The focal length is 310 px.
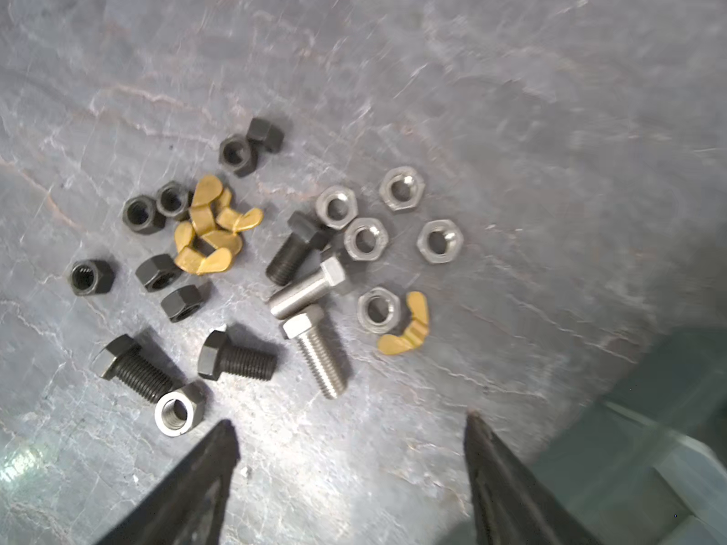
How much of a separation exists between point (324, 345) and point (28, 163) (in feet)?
0.784

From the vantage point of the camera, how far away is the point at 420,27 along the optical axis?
20.1cm

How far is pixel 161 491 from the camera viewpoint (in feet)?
0.214

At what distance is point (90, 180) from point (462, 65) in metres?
0.258

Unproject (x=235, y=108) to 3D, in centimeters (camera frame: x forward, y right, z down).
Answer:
(19.9, -8.6, -10.2)

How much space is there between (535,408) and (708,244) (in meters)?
0.133

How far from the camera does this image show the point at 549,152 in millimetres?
196

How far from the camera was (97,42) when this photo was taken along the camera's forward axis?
0.202 meters

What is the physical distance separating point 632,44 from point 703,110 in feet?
0.183

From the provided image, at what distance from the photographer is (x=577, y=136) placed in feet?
0.643

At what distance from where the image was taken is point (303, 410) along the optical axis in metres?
0.188

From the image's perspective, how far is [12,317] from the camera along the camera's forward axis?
0.627 feet

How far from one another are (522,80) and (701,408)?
181 mm

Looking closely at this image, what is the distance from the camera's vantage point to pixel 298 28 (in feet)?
0.661

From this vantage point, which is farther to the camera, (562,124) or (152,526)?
(562,124)

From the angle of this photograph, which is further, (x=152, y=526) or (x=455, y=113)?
(x=455, y=113)

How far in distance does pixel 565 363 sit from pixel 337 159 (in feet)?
0.580

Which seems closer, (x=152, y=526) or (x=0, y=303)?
(x=152, y=526)

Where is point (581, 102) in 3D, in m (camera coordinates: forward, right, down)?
(0.197, 0.133, -0.098)

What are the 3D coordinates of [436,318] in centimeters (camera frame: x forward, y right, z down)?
(19.1, 4.3, 2.5)

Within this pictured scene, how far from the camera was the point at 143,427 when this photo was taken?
0.614 ft
